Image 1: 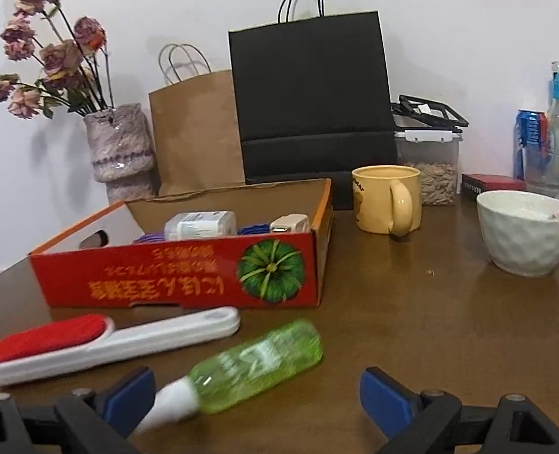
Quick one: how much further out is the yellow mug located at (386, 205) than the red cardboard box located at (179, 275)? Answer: Roughly 13.3cm.
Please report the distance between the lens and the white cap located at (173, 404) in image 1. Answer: Roughly 19.5cm.
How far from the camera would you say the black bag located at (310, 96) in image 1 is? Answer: Roughly 57.9cm.
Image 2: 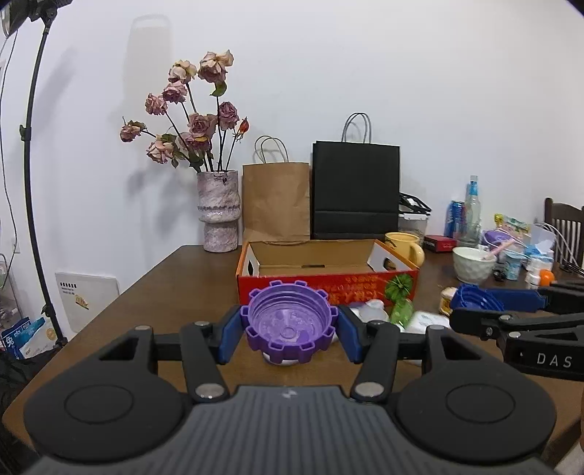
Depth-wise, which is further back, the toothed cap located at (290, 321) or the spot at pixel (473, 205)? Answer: The spot at pixel (473, 205).
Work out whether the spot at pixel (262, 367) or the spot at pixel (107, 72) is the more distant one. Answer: The spot at pixel (107, 72).
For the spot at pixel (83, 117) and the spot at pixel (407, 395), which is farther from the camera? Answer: The spot at pixel (83, 117).
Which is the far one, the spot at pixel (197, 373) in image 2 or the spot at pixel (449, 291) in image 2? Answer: The spot at pixel (449, 291) in image 2.
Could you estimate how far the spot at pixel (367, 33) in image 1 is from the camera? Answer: Roughly 52.3cm.
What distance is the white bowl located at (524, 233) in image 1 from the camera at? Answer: Roughly 30.2cm.
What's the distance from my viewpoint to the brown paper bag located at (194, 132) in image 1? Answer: Roughly 69.1cm.
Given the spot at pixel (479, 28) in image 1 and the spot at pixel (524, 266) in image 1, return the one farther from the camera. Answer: The spot at pixel (479, 28) in image 1.
